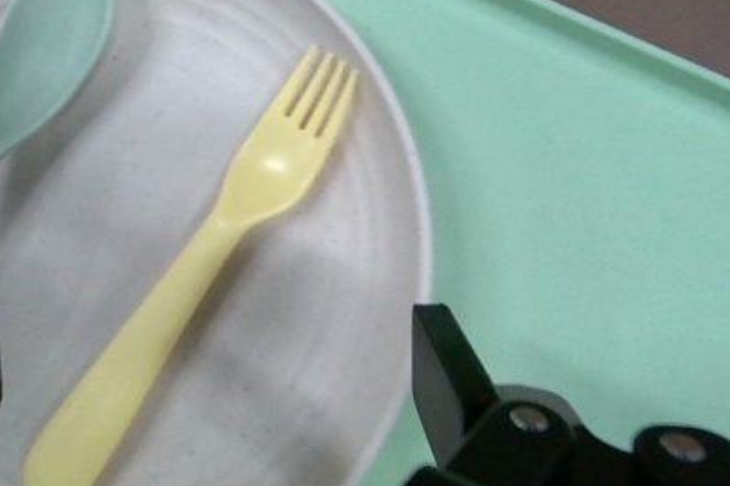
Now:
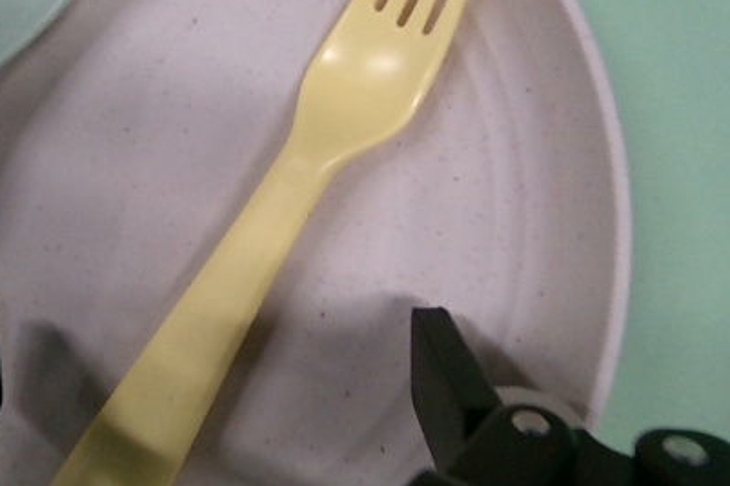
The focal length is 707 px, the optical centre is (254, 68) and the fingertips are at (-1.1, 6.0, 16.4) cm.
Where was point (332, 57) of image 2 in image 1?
[250, 149]
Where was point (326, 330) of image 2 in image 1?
[236, 342]
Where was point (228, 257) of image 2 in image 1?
[166, 287]
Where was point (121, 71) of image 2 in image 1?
[105, 147]
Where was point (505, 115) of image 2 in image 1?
[369, 198]
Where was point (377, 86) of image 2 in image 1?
[279, 173]
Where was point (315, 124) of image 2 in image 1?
[235, 197]
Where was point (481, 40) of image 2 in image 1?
[356, 143]
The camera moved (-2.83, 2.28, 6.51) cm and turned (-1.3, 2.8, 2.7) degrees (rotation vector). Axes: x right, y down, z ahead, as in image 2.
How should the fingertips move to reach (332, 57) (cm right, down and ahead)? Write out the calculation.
Match in image 1: (250, 149)
Lens distortion: small
Without the rotation = (250, 149) rotated by (1.3, -2.8, -2.7) degrees = (219, 134)
Shift in x = 219 - 332 = -113 px
Pixels from centre = 219 - 254 = -35 px
Depth = (focal length · move right - pixels from centre · move ahead) / shift = (707 · (-2.83) - (-35) · 6.51) / (-113) = (-2000.81 - (-227.85)) / (-113) = -1772.96 / (-113) = 15.7 cm
Right of the camera = (x - centre x) · depth / focal length = (332 - 254) · 15.7 / 707 = 1.7 cm
Down from the camera = (y - centre y) · depth / focal length = (57 - 68) · 15.7 / 707 = -0.2 cm
Offset = (right, down, depth) - fingertips = (1.7, -0.2, 15.7) - (-1.1, 6.0, 16.4) = (2.8, -6.2, -0.7) cm
Between the fingers? no
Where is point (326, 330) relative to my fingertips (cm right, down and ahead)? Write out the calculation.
Match in image 1: (236, 342)
Lens distortion: small
Without the rotation = (236, 342) rotated by (1.3, -2.8, -2.7) degrees = (214, 326)
Shift in x = 214 - 326 = -112 px
Pixels from centre = 214 - 254 = -40 px
Depth = (focal length · move right - pixels from centre · move ahead) / shift = (707 · (-2.83) - (-40) · 6.51) / (-112) = (-2000.81 - (-260.4)) / (-112) = -1740.41 / (-112) = 15.5 cm
Right of the camera = (x - centre x) · depth / focal length = (326 - 254) · 15.5 / 707 = 1.6 cm
Down from the camera = (y - centre y) · depth / focal length = (330 - 68) · 15.5 / 707 = 5.7 cm
Offset = (right, down, depth) - fingertips = (1.6, 5.7, 15.5) - (-1.1, 6.0, 16.4) = (2.7, -0.3, -0.9) cm
Between the fingers? maybe
